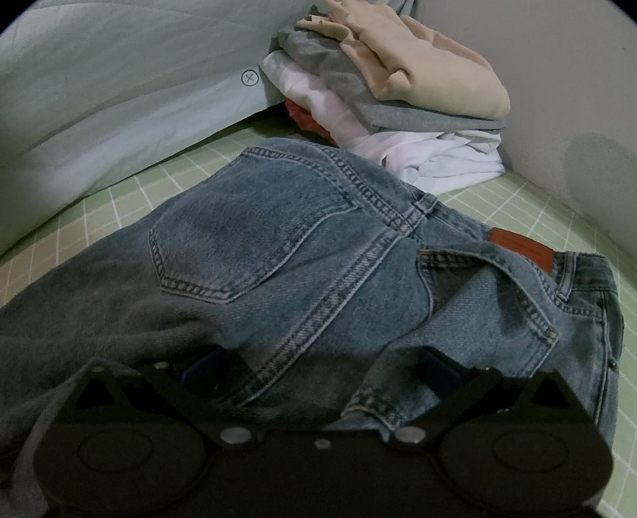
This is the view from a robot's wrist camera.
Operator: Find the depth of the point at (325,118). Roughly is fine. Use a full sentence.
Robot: From where the picture was taken, the point at (325,118) is about 29 centimetres away.
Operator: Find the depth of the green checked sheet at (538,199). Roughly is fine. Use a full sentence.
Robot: From where the picture was taken, the green checked sheet at (538,199) is about 33 centimetres away.
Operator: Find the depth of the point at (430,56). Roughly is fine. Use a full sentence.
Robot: From where the picture was taken, the point at (430,56) is about 23 centimetres away.
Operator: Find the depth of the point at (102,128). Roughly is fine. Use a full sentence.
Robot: From where the picture was taken, the point at (102,128) is about 23 centimetres away.
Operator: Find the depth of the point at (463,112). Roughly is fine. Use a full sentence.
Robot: From where the picture was taken, the point at (463,112) is about 25 centimetres away.
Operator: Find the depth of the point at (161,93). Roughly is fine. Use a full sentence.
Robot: From where the picture was taken, the point at (161,93) is about 26 centimetres away.
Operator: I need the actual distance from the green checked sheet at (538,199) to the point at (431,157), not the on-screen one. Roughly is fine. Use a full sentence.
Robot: A string stretched from the green checked sheet at (538,199) to the point at (431,157) would measure 21 centimetres.
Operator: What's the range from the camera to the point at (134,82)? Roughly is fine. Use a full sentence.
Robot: The image puts the point at (134,82) at a depth of 22 centimetres.
